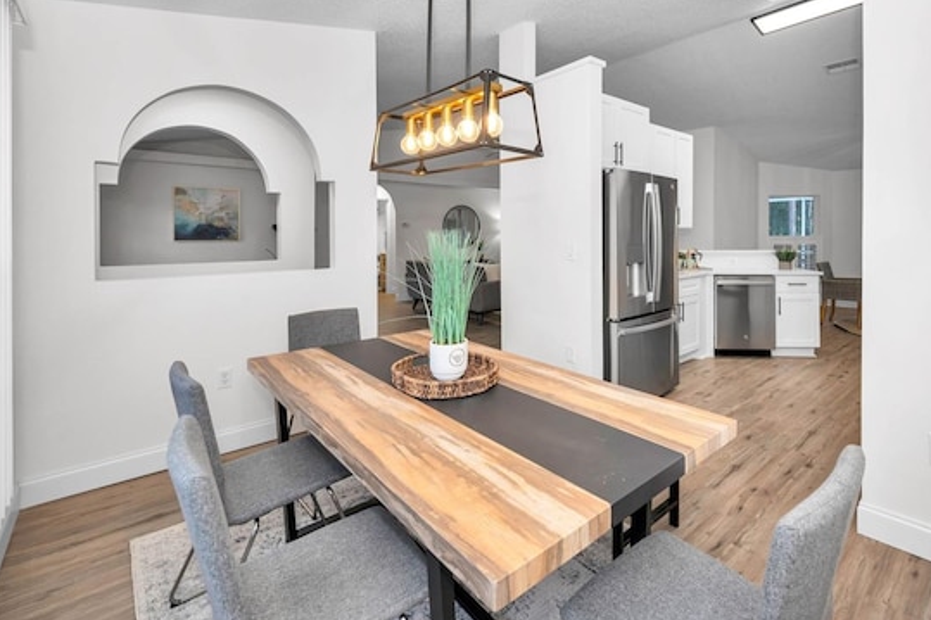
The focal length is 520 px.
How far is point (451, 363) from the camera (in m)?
1.81
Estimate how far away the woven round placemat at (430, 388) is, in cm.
179.1
